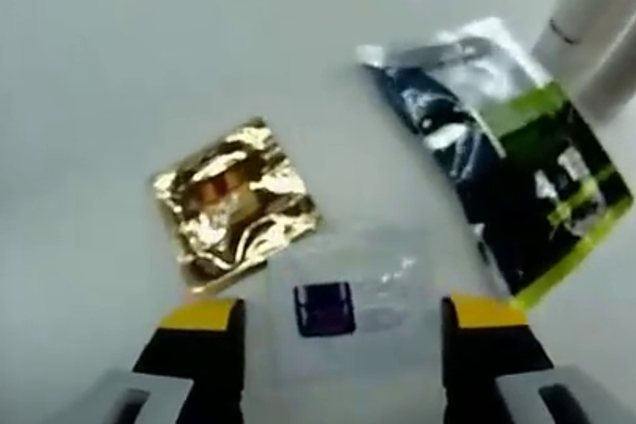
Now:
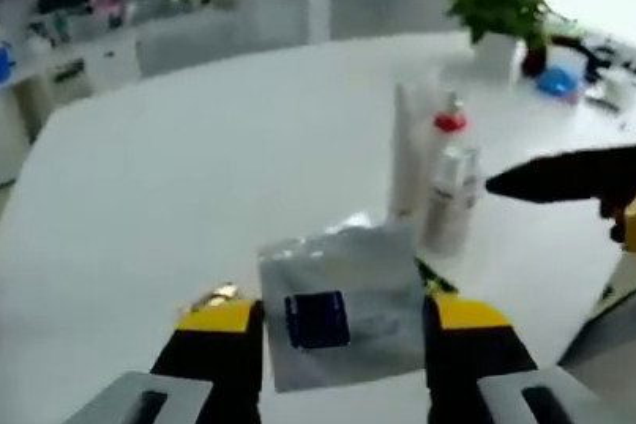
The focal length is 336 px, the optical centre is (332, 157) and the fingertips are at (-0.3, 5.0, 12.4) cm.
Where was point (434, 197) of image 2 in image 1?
out of view
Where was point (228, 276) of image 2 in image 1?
[258, 113]
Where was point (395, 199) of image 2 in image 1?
[564, 19]
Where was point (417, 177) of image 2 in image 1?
out of view
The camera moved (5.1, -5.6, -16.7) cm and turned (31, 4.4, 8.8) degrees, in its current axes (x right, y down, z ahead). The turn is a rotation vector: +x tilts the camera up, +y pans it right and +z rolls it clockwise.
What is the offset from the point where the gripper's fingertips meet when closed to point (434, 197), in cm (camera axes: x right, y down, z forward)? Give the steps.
In image 1: out of view, so can't triangulate
Depth by eye: about 31.8 cm
Right of the camera: about 10.1 cm
Down from the camera: about 3.9 cm
Offset = (right, down, depth) - fingertips = (10.1, 3.9, 31.8) - (-0.3, 5.0, 12.4) = (10.4, -1.1, 19.4) cm
Is that point where the fingertips would close? no
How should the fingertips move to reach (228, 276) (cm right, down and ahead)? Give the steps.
In image 1: (258, 113)
Lens distortion: too large to triangulate
Depth by eye: about 32.5 cm
Right of the camera: about -11.0 cm
Down from the camera: about 12.5 cm
Offset = (right, down, depth) - fingertips = (-11.0, 12.5, 32.5) - (-0.3, 5.0, 12.4) = (-10.7, 7.5, 20.1) cm
Is that point where the fingertips would close? no
